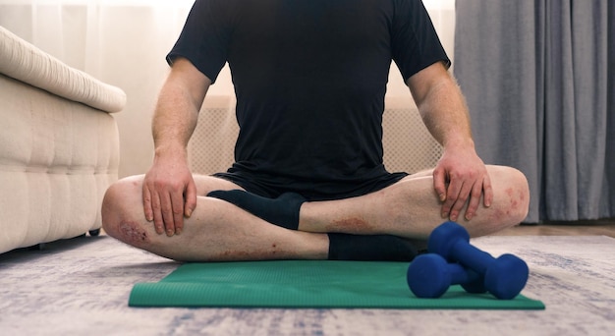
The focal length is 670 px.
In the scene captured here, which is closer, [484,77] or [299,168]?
[299,168]

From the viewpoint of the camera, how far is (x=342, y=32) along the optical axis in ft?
4.85

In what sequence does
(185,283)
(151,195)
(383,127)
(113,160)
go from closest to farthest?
(185,283) → (151,195) → (113,160) → (383,127)

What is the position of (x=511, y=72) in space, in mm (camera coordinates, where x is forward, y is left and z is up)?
(2758, -844, 397)

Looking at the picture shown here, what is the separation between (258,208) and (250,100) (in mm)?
291

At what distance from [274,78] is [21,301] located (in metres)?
0.73

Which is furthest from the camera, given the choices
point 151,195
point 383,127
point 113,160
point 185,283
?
point 383,127

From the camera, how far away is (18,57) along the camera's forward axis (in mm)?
1379

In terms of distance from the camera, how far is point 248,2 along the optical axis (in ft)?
4.99

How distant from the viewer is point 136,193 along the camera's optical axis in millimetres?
1269

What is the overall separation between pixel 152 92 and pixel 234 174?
1.39 metres

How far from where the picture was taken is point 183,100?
1375 mm

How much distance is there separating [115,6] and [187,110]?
1.57 m

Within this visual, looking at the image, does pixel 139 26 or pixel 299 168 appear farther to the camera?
pixel 139 26

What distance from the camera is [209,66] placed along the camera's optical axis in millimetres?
1461

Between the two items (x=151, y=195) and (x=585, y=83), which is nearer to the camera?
(x=151, y=195)

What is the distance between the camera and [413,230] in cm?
132

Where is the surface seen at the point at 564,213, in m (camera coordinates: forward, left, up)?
(2.74, -1.06, -0.19)

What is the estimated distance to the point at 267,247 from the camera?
1304 mm

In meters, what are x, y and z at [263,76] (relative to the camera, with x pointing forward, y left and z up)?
(1.47, 0.10, 0.20)

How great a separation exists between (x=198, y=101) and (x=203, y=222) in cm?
30

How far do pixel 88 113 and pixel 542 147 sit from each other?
1.84 meters

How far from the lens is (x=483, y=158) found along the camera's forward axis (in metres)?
2.75
